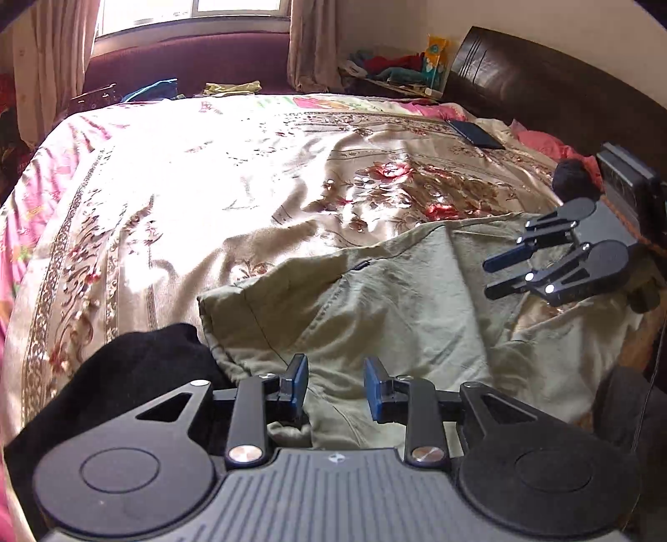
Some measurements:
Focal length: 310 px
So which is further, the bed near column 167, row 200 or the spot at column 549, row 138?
The spot at column 549, row 138 is the farther one.

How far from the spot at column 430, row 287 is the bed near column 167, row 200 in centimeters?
Looks like 40 cm.

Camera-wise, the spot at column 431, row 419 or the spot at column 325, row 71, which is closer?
The spot at column 431, row 419 is closer to the camera.

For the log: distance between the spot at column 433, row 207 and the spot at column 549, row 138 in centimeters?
It comes to 88 cm.

